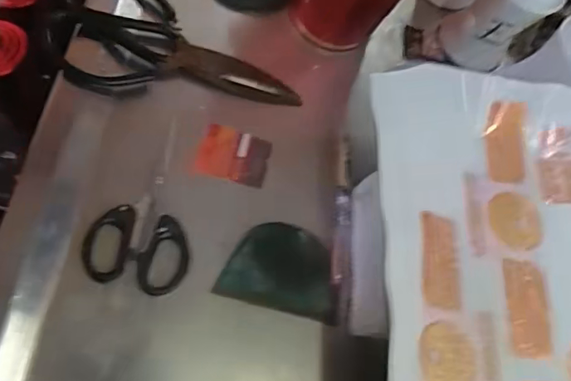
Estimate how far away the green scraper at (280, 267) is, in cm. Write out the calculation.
Edges: (215, 280), (335, 311)
Physical span ≈ 8.5 cm
Span in pixels = √((335 − 215)² + (311 − 280)²) = 124 px
Focal length ≈ 520 px
Depth = focal length × physical span / span in pixels = 520 × 8.5 / 124 = 35.6 cm
